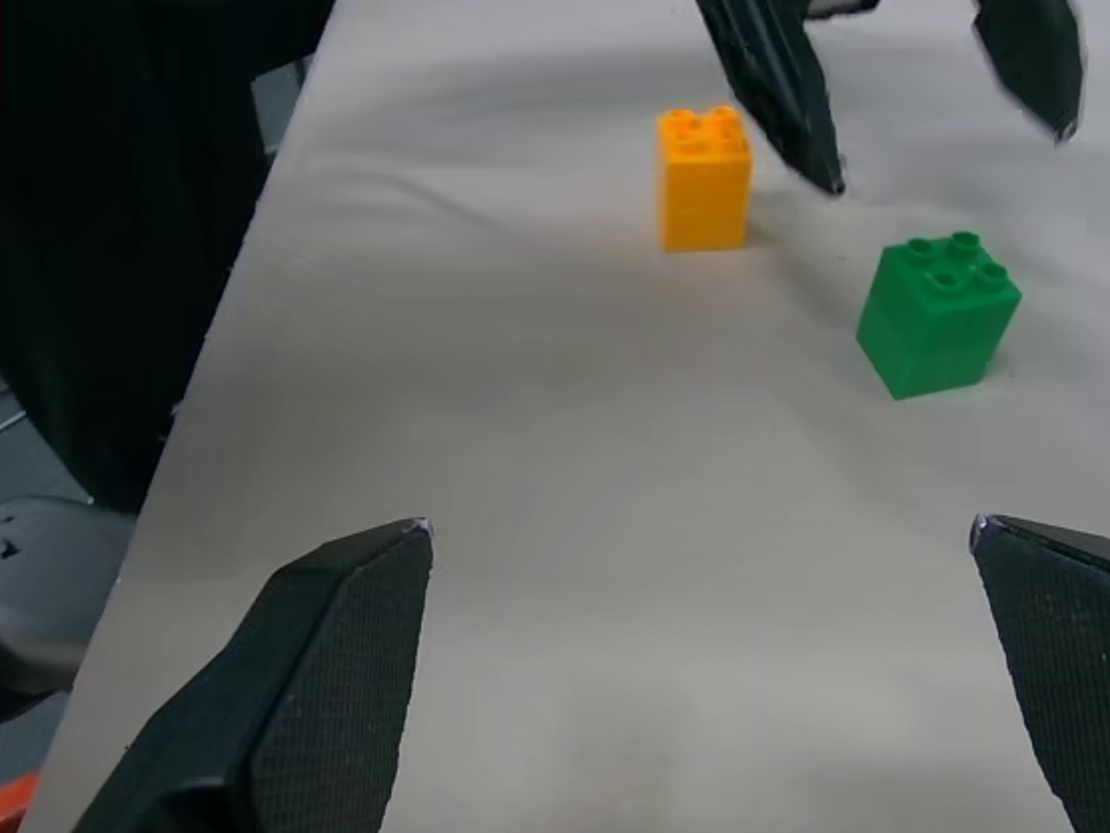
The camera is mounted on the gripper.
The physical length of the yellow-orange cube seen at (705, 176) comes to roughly 4.6 cm.
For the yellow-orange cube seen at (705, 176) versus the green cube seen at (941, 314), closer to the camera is the green cube.
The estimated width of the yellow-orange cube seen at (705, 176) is 3.2 cm.
